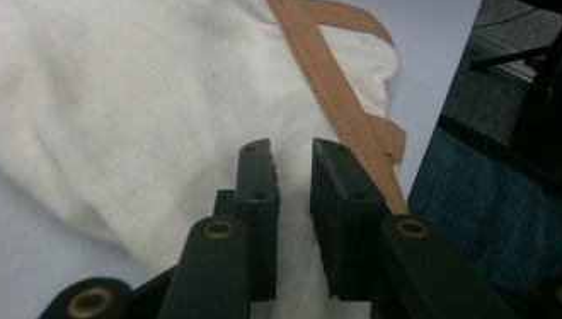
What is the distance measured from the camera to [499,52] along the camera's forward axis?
1.031 meters

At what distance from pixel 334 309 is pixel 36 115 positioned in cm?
10.2

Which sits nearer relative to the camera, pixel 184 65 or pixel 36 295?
pixel 36 295

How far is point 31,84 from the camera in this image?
0.107 metres

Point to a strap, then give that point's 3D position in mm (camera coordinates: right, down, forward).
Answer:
(310, 43), at (11, -43, 138)

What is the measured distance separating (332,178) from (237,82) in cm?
6.0

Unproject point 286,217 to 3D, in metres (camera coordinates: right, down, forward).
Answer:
(0.001, 0.015, 0.099)

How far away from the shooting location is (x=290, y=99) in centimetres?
12.9

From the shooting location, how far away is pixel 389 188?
0.118 metres

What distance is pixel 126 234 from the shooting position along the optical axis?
91 mm

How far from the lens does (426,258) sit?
0.202 feet

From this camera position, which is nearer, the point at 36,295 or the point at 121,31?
the point at 36,295

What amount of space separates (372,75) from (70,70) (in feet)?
0.349

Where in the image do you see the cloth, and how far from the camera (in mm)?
(114, 86), 118 mm

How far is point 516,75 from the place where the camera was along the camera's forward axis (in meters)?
1.034

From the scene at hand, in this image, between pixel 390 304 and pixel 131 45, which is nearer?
pixel 390 304

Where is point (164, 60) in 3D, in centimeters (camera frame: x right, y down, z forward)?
(-4.1, -3.5, 12.6)

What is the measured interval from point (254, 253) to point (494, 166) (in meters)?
0.220

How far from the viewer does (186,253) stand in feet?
0.200
